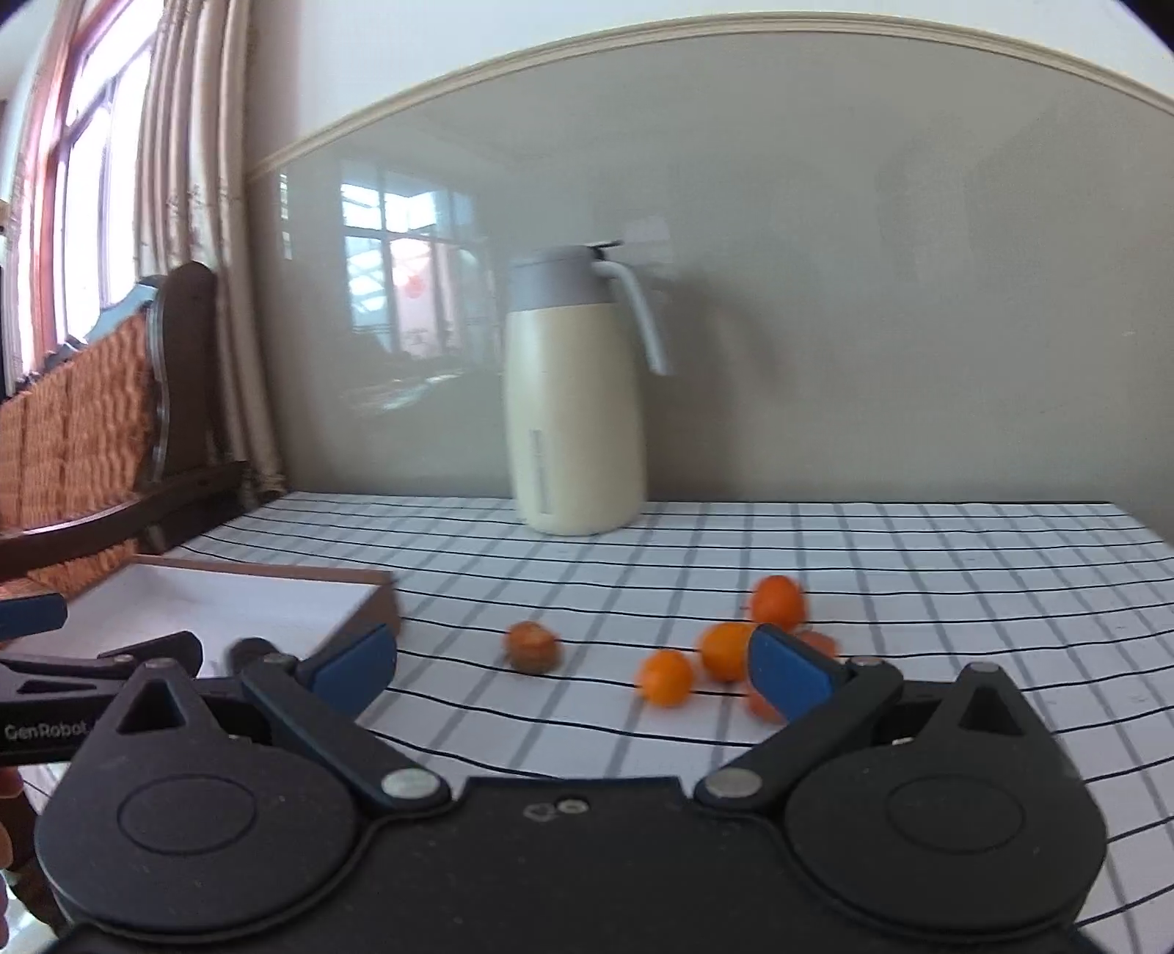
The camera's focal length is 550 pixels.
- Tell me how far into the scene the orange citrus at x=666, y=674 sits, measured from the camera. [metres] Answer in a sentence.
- That's 0.271 meters.
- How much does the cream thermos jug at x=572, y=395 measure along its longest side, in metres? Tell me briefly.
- Around 0.269 meters long.
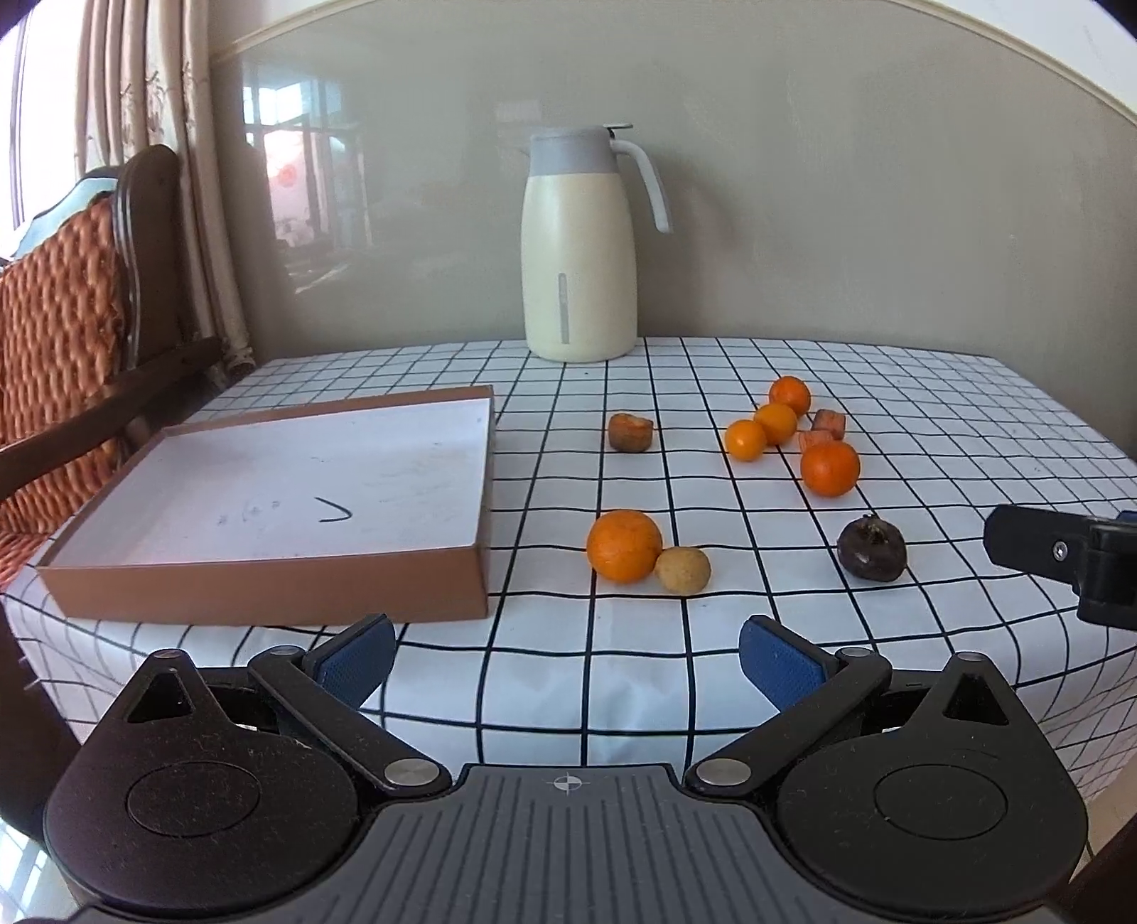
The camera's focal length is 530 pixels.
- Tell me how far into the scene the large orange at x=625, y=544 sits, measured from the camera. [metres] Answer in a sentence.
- That's 0.271 meters.
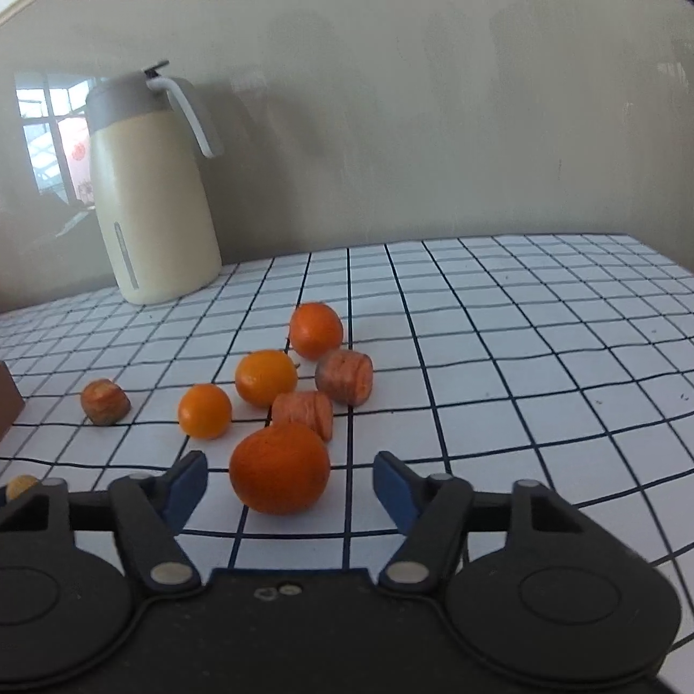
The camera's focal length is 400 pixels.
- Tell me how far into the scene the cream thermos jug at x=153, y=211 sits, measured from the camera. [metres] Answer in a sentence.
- That's 0.390 meters.
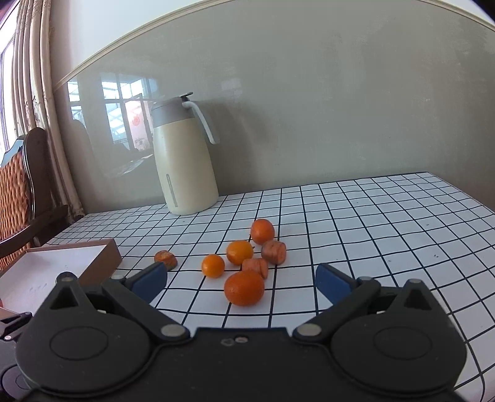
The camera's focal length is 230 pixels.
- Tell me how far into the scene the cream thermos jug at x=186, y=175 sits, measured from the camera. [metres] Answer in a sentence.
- That's 0.500 meters.
